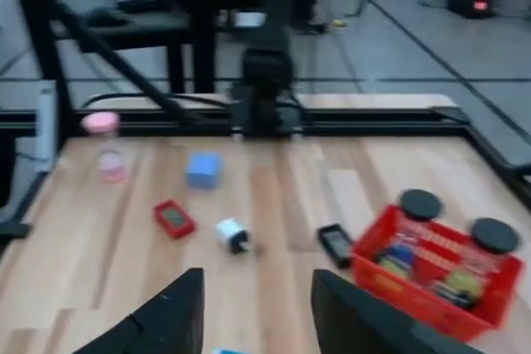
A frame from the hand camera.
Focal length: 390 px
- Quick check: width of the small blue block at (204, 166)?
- The small blue block at (204, 166): about 0.049 m.
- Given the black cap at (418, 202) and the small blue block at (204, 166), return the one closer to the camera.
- Closer: the black cap
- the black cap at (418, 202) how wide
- Something like 0.044 m.
